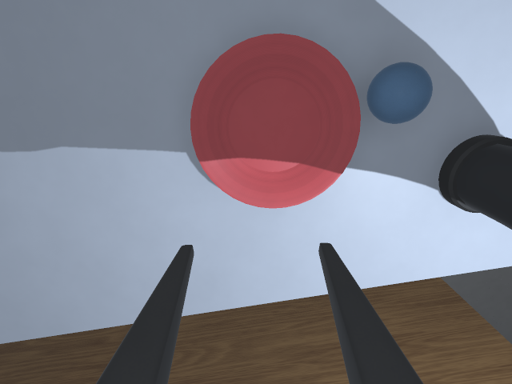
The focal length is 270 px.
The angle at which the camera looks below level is 71 deg.
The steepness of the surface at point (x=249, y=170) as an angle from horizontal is 24 deg.
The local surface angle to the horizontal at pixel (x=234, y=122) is 0 deg.
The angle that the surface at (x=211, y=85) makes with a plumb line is 61 deg.
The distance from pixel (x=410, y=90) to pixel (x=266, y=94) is 0.133 m.
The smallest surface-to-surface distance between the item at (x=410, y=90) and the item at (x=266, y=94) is 0.008 m.
